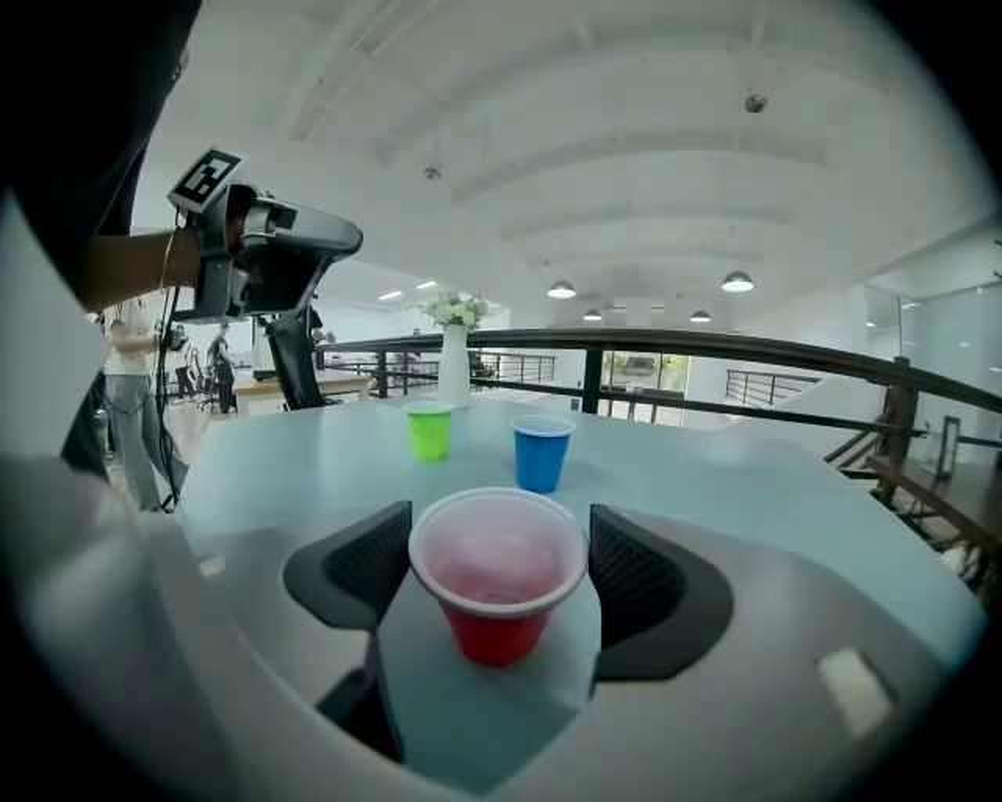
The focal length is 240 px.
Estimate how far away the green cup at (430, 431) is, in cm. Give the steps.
Actual size ≈ 5.7 cm
Edges: (409, 431), (450, 431)
Apparent size = 450 - 409 = 41 px
Depth = focal length * actual size / apparent size = 240 * 5.7 / 41 = 33.4 cm
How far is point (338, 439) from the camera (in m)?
0.394
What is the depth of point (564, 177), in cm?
262.8
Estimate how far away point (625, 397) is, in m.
0.790
